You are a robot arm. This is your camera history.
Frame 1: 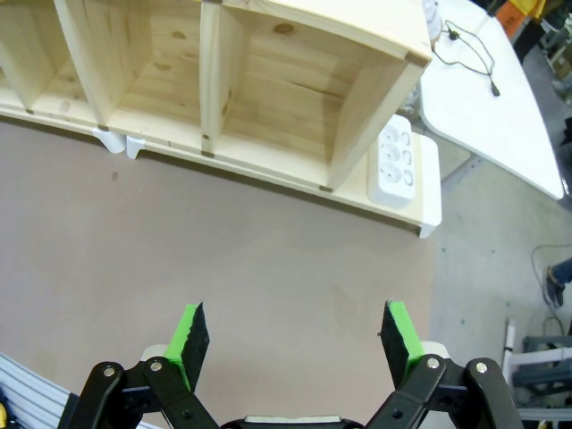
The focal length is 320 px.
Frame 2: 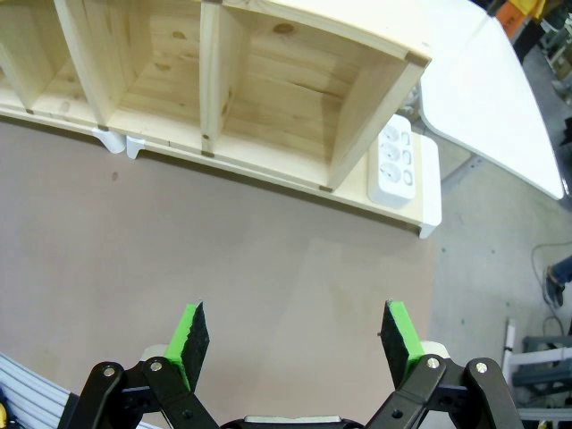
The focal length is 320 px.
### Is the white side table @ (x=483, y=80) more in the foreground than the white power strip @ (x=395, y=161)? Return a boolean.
False

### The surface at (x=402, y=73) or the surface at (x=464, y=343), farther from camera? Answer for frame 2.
The surface at (x=464, y=343)

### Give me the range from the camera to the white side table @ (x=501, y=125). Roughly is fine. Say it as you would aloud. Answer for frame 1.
Eight hundred five millimetres

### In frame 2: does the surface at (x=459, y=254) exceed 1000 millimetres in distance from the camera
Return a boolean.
True

